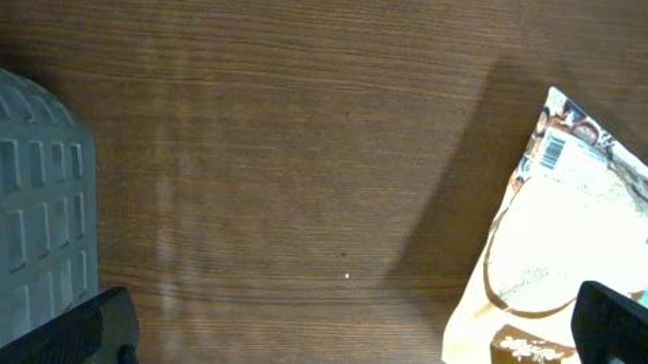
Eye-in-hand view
### is the grey crate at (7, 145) more right than the gripper fingers
Write 1 for yes and 0 for no.
0

